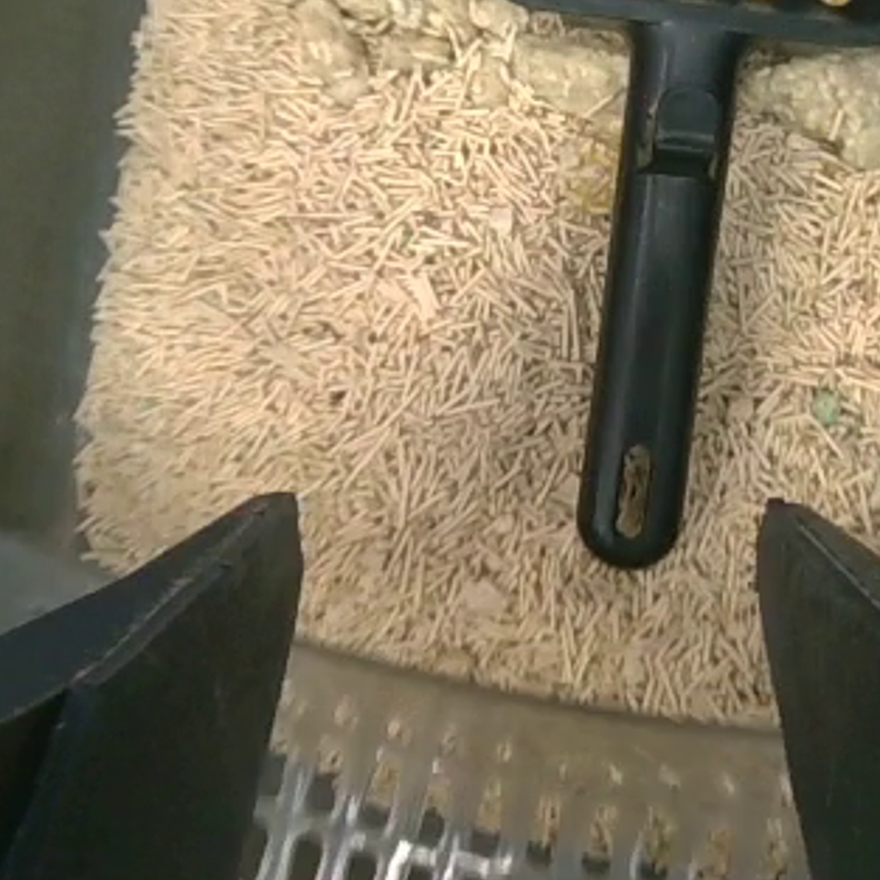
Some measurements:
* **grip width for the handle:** 21mm
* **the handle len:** 110mm
